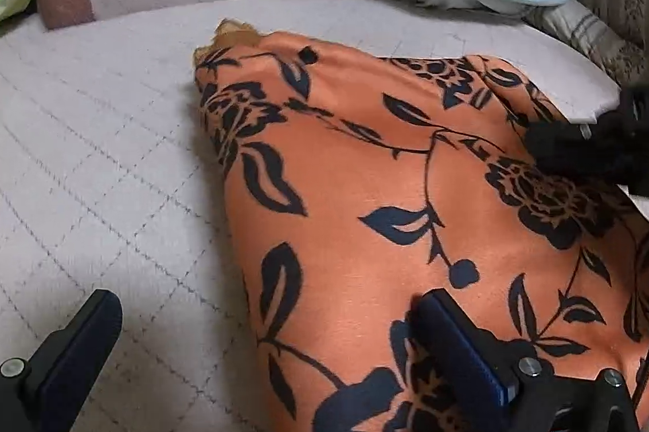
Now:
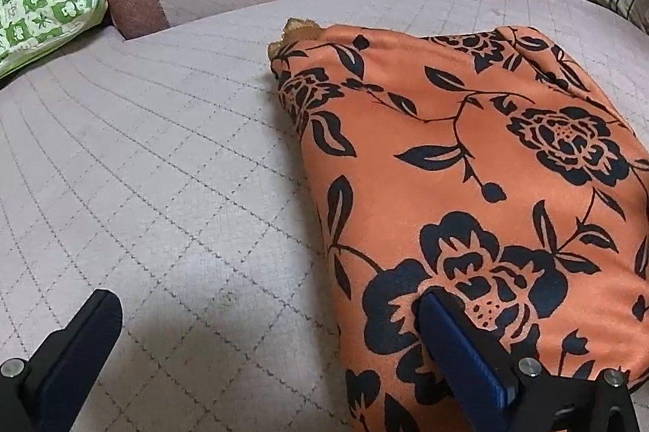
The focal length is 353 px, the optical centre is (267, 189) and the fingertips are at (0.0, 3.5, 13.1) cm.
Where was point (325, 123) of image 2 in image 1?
[261, 160]
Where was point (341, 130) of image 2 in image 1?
[283, 173]
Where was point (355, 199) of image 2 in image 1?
[304, 280]
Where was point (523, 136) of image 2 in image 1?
[502, 188]
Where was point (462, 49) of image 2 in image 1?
[426, 76]
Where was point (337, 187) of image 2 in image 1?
[278, 259]
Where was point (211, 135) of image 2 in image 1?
[117, 155]
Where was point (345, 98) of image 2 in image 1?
[289, 125]
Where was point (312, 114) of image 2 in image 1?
[243, 145]
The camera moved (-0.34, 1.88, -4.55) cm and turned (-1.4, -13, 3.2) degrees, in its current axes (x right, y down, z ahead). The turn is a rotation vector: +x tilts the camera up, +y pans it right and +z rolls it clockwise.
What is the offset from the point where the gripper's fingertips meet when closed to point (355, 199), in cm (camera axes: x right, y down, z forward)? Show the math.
Match in image 1: (304, 280)
Lens distortion: small
Without the rotation = (304, 280) rotated by (1.4, 13, -3.2) degrees = (393, 271)
Parallax in y = 271 - 199 = 72 px
Pixels from centre = 271 - 189 = 82 px
Depth = (focal length * move down - pixels from centre * move ahead) / parallax = (353 * 1.88 - 82 * (-4.55)) / 72 = (663.64 - (-373.1)) / 72 = 1036.74 / 72 = 14.4 cm
Right of the camera = (x - centre x) * depth / focal length = (355 - 267) * 14.4 / 353 = 3.6 cm
Down from the camera = (y - centre y) * depth / focal length = (199 - 189) * 14.4 / 353 = 0.4 cm
Offset = (right, down, depth) - fingertips = (3.6, 0.4, 14.4) - (0.0, 3.5, 13.1) = (3.6, -3.1, 1.3) cm
Would closing now pinch that exact spot? no
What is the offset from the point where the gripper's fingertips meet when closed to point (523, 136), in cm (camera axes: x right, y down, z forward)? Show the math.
Match in image 1: (502, 188)
Lens distortion: too large to triangulate
Depth: about 14.8 cm
Right of the camera: about 13.4 cm
Down from the camera: about -2.8 cm
Offset = (right, down, depth) - fingertips = (13.4, -2.8, 14.8) - (0.0, 3.5, 13.1) = (13.4, -6.3, 1.7) cm
Would closing now pinch that exact spot? no
